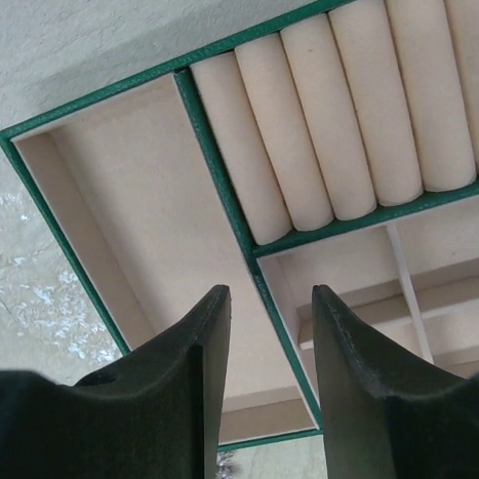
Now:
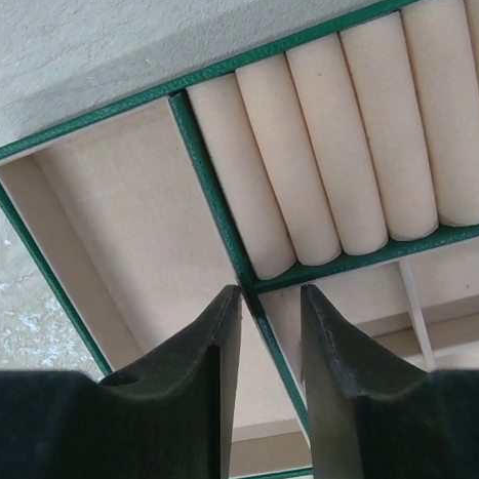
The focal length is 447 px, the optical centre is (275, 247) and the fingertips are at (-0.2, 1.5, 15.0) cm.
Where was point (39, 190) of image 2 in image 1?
[54, 165]
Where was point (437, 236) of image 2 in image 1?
[421, 200]
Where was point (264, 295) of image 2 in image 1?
[262, 259]
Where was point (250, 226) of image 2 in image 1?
[249, 193]
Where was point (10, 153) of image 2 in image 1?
[30, 127]
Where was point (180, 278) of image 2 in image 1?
[185, 249]
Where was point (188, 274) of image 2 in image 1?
[192, 245]
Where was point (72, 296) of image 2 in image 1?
[87, 269]
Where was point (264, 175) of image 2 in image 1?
[261, 146]
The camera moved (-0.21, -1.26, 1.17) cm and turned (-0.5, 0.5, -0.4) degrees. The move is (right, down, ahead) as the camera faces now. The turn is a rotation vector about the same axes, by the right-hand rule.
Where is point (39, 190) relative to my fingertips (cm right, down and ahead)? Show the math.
In image 1: (54, 165)
Lens distortion: small
With the camera's turn undone = (54, 165) rotated by (0.5, -0.5, 0.4) degrees = (49, 159)
Disparity in y = 159 − 190 = -31 px
Pixels from centre = 159 − 247 = -88 px
Depth = (focal length × move down − pixels from centre × move ahead) ÷ disparity = (447 × (-1.26) − (-88) × 1.17) ÷ (-31) = (-563.22 − (-102.96)) ÷ (-31) = -460.26 ÷ (-31) = 14.8 cm
Right of the camera = (x − centre x) × depth ÷ focal length = (39 − 275) × 14.8 ÷ 447 = -7.8 cm
Down from the camera = (y − centre y) × depth ÷ focal length = (190 − 247) × 14.8 ÷ 447 = -1.9 cm
From the fingertips = (right, down, depth) − fingertips = (-7.8, -1.9, 14.8) − (-0.2, 1.5, 15.0) = (-7.6, -3.4, -0.2) cm
Between the fingers? no
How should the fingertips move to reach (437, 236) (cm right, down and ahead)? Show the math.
In image 1: (421, 200)
Lens distortion: small
With the camera's turn undone = (421, 200) rotated by (0.5, -0.5, 0.4) degrees = (417, 197)
Disparity in y = 197 − 236 = -39 px
Pixels from centre = 197 − 247 = -50 px
Depth = (focal length × move down − pixels from centre × move ahead) ÷ disparity = (447 × (-1.26) − (-50) × 1.17) ÷ (-39) = (-563.22 − (-58.5)) ÷ (-39) = -504.72 ÷ (-39) = 12.9 cm
Right of the camera = (x − centre x) × depth ÷ focal length = (437 − 275) × 12.9 ÷ 447 = 4.7 cm
Down from the camera = (y − centre y) × depth ÷ focal length = (236 − 247) × 12.9 ÷ 447 = -0.3 cm
From the fingertips = (right, down, depth) − fingertips = (4.7, -0.3, 12.9) − (-0.2, 1.5, 15.0) = (4.9, -1.8, -2.1) cm
Between the fingers? no
